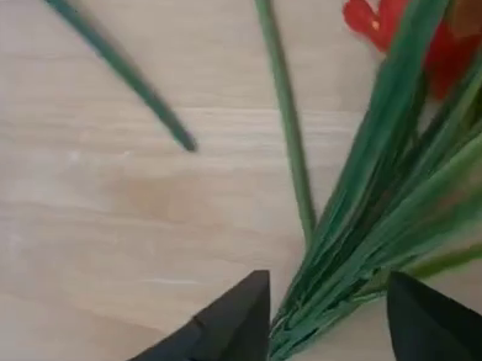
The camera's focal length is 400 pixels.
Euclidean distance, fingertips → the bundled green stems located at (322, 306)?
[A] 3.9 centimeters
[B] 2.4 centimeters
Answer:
[B]
